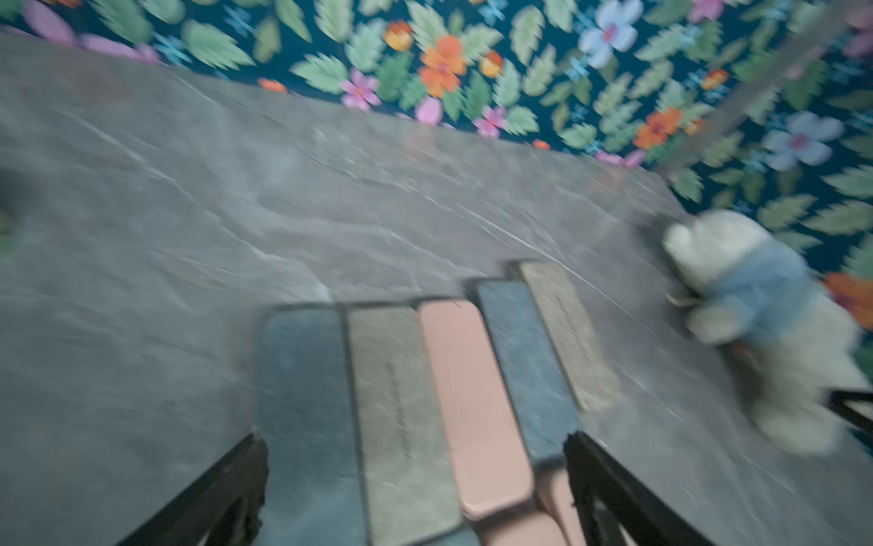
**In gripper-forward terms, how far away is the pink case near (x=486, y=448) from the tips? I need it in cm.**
About 9 cm.

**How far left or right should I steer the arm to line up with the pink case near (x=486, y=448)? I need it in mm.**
Right: 48 mm.

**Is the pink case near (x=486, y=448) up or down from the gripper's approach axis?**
Down.

